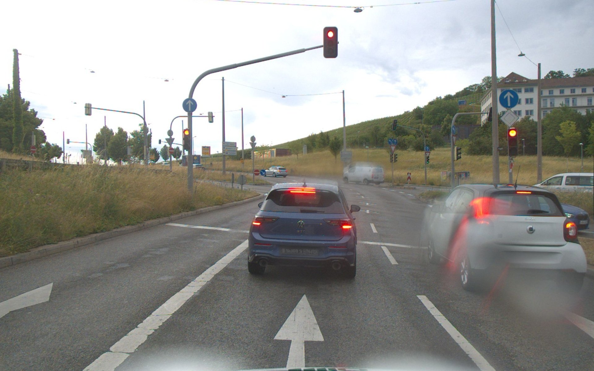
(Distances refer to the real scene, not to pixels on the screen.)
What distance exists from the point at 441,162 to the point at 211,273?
2961 inches

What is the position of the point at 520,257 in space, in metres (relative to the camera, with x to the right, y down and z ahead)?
(2.93, 0.96, 6.71)

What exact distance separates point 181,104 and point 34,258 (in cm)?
1229

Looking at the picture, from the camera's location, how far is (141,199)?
14618 mm

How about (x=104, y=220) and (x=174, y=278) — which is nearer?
(x=174, y=278)

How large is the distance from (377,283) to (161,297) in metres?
3.14

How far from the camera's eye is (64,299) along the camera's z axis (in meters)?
6.20

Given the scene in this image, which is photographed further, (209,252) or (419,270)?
(209,252)

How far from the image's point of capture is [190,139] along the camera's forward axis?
20.6 metres

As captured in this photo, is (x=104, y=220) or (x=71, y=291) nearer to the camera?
(x=71, y=291)

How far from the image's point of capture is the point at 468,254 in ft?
24.1

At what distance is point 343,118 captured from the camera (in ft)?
232

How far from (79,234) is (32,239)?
1.78 metres

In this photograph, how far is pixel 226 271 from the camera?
8.23m

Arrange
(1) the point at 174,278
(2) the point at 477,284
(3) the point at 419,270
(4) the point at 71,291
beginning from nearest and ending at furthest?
(4) the point at 71,291 < (2) the point at 477,284 < (1) the point at 174,278 < (3) the point at 419,270

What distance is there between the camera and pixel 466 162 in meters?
78.7

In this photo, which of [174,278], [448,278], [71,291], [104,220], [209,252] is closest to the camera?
[71,291]

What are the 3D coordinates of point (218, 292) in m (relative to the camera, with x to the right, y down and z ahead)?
(-1.15, 1.45, 6.92)

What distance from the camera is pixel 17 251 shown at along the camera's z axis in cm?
873

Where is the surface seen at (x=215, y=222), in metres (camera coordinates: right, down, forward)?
(-2.79, 1.24, 16.09)

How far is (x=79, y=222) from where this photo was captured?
11.4 m

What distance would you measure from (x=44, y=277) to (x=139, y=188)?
8.41m

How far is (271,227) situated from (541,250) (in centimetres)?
383
